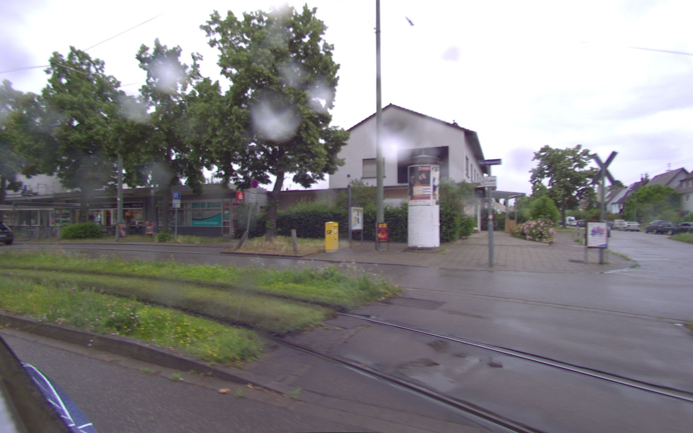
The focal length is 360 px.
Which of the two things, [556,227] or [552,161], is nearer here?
[556,227]

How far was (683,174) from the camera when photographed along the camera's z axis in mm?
75704

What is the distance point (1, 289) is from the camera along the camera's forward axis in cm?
706

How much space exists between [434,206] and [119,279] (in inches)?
464

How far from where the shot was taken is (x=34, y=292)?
678cm

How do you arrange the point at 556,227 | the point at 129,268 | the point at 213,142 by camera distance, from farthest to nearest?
the point at 556,227 → the point at 213,142 → the point at 129,268

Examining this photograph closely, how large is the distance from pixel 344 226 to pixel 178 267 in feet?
43.1

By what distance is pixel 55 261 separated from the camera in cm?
1159

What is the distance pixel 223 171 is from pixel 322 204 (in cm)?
726

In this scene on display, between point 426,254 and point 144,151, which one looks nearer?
point 426,254

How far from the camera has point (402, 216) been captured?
802 inches

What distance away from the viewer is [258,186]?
1798cm

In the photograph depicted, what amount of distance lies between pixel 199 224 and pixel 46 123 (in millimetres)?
11486

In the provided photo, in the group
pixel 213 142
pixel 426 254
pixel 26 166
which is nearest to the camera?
pixel 426 254

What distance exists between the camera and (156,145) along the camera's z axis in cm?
1975

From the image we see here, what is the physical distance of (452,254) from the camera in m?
15.0

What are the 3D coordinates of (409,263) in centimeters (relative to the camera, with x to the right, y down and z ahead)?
(243, 167, 1277)

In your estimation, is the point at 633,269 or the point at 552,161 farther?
the point at 552,161

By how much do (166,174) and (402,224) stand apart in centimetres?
1422

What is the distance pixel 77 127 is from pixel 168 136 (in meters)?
11.4

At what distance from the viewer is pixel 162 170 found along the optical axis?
21.0 m

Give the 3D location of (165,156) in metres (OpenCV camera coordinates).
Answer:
(-10.61, -3.47, 21.79)

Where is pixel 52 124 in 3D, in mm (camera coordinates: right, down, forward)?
(-18436, -5624, 23023)
